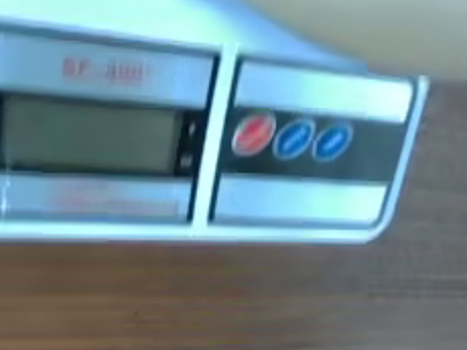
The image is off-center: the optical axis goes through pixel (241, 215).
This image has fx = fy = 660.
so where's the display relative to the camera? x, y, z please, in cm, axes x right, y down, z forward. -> (-5.0, -2.3, 18.8)
